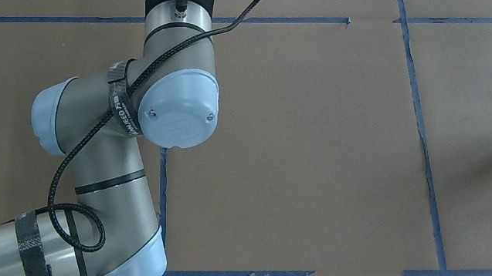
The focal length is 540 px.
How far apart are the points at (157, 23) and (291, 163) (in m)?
0.364
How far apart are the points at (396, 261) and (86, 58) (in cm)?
55.3
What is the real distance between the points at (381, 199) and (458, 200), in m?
0.113
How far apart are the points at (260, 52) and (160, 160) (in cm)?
24.4
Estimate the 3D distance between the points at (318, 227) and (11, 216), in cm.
44.6
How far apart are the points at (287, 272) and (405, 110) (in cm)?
31.3
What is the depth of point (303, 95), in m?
0.853
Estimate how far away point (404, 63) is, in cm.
87.0
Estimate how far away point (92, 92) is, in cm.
54.1
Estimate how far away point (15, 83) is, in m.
0.857
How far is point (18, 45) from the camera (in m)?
0.885
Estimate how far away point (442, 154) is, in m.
0.821
